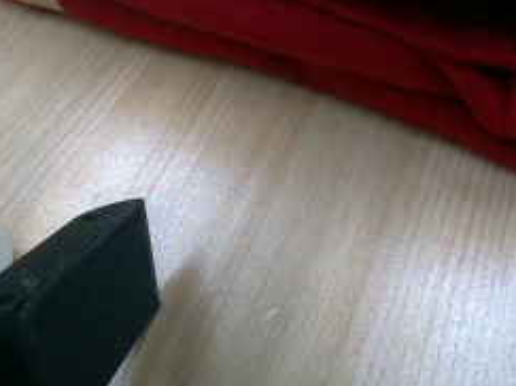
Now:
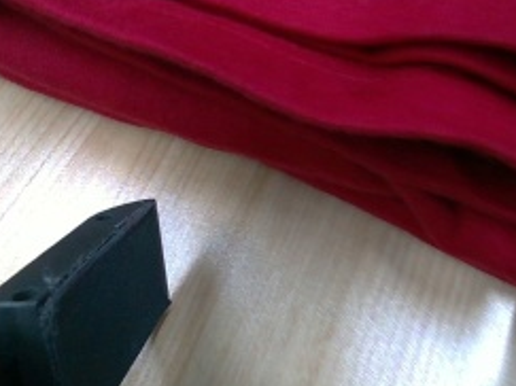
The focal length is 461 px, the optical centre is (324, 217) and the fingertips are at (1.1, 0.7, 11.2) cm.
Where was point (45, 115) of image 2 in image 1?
[102, 53]
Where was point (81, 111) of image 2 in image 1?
[139, 46]
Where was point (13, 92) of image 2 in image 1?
[74, 32]
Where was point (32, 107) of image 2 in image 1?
[90, 45]
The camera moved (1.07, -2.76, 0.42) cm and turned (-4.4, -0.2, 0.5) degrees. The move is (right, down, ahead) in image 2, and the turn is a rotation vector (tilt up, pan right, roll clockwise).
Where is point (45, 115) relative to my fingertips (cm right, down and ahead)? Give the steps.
Same point in image 1: (102, 53)
Lens distortion: small
With the camera's turn undone = (102, 53) rotated by (4.4, 0.2, -0.5) degrees = (96, 14)
Parallax in y = 14 - 115 = -101 px
Pixels from centre = 14 - 217 = -203 px
Depth = (focal length · move down - pixels from centre · move ahead) / parallax = (461 · (-2.76) - (-203) · 0.42) / (-101) = (-1272.36 - (-85.26)) / (-101) = -1187.1 / (-101) = 11.8 cm
Right of the camera = (x - centre x) · depth / focal length = (45 - 324) · 11.8 / 461 = -7.1 cm
Down from the camera = (y - centre y) · depth / focal length = (115 - 217) · 11.8 / 461 = -2.6 cm
Offset = (right, down, depth) - fingertips = (-7.1, -2.6, 11.8) - (1.1, 0.7, 11.2) = (-8.2, -3.3, 0.6) cm
Is that point where the fingertips would close? no
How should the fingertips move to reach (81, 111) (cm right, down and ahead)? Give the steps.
Same point in image 1: (139, 46)
Lens distortion: small
With the camera's turn undone = (139, 46) rotated by (4.4, 0.2, -0.5) degrees = (133, 6)
Parallax in y = 6 - 111 = -105 px
Pixels from centre = 6 - 217 = -211 px
Depth = (focal length · move down - pixels from centre · move ahead) / parallax = (461 · (-2.76) - (-211) · 0.42) / (-105) = (-1272.36 - (-88.62)) / (-105) = -1183.74 / (-105) = 11.3 cm
Right of the camera = (x - centre x) · depth / focal length = (81 - 324) · 11.3 / 461 = -6.0 cm
Down from the camera = (y - centre y) · depth / focal length = (111 - 217) · 11.3 / 461 = -2.6 cm
Offset = (right, down, depth) - fingertips = (-6.0, -2.6, 11.3) - (1.1, 0.7, 11.2) = (-7.1, -3.3, 0.1) cm
Is that point where the fingertips would close? no
